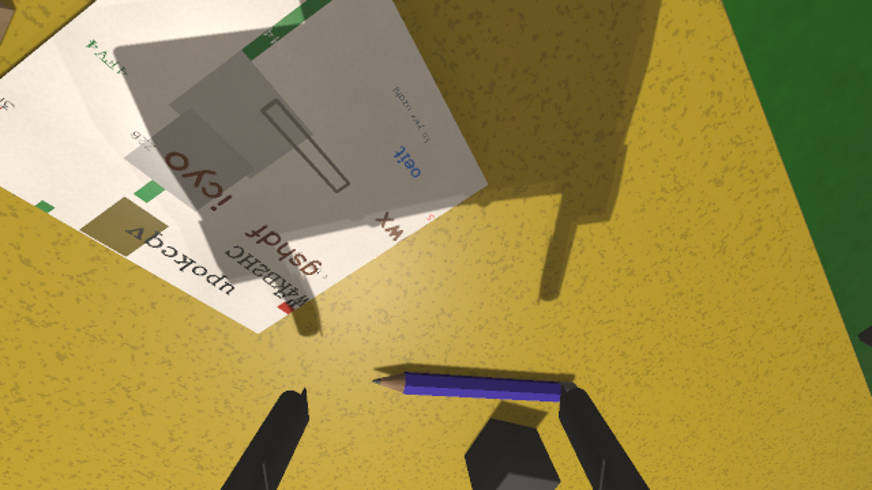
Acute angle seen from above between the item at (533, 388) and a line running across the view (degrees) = 13°
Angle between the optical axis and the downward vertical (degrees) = 26°
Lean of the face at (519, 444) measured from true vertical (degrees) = 0°
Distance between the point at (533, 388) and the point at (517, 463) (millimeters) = 33 millimetres
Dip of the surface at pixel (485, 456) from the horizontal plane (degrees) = 90°
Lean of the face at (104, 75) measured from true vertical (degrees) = 75°
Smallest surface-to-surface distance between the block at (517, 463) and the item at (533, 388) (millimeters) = 19 millimetres
